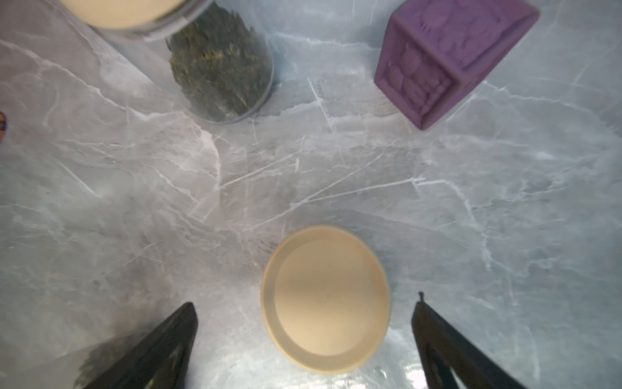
<question>to reach the purple cube the gripper should move how much each direction in its frame
Give it in centimeters. Roughly is fine. Say it as you would aloud.</question>
<answer>Right eight centimetres; up ten centimetres; forward eight centimetres</answer>
<question>Distance from the jaw tips to the round beige lid @ (325, 287) along the approach axis? Give it in centimeters. Roughly is fine. Say it as you would aloud.</question>
<answer>Four centimetres</answer>
<question>Does the round beige lid @ (325, 287) appear on the right-hand side relative to the gripper? Reply YES or NO.</question>
<answer>YES</answer>
